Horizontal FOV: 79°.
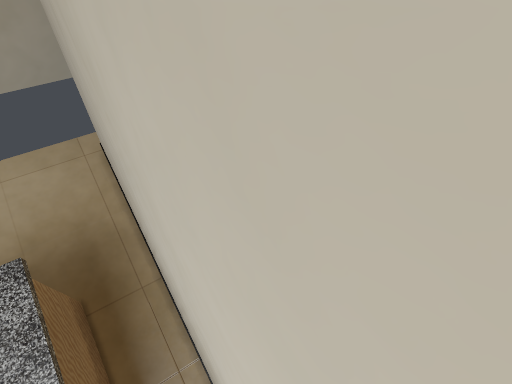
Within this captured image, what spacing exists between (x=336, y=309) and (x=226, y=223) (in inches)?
3.51

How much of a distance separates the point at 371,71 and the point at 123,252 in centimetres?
243.9

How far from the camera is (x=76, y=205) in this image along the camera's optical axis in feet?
7.660

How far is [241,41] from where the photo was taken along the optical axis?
0.087 metres

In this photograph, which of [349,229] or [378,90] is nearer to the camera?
[378,90]

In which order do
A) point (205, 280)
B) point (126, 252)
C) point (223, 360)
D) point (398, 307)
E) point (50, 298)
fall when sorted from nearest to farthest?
point (398, 307), point (205, 280), point (223, 360), point (50, 298), point (126, 252)

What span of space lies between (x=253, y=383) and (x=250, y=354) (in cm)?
8.6

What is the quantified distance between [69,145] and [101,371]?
5.697 feet

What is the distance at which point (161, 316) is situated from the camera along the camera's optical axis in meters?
2.093

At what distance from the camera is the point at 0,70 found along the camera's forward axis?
2505 mm

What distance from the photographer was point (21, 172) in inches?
93.49

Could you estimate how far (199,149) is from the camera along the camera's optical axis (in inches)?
6.50

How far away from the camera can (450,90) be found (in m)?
0.044

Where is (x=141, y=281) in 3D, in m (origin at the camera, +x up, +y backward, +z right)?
(-0.629, -2.172, -0.805)

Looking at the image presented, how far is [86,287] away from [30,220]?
26.08 inches

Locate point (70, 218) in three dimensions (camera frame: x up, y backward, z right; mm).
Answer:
(-196, -2282, -1370)

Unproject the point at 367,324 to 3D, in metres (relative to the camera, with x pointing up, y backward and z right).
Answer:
(-0.038, -0.089, 0.032)

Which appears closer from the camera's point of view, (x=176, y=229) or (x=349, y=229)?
(x=349, y=229)

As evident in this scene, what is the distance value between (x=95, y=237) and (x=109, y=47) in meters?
2.270

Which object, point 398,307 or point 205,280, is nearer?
point 398,307

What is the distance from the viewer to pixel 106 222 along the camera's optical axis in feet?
7.602

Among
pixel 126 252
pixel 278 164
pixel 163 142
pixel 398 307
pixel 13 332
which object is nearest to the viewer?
pixel 398 307

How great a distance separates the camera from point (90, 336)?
6.271 ft
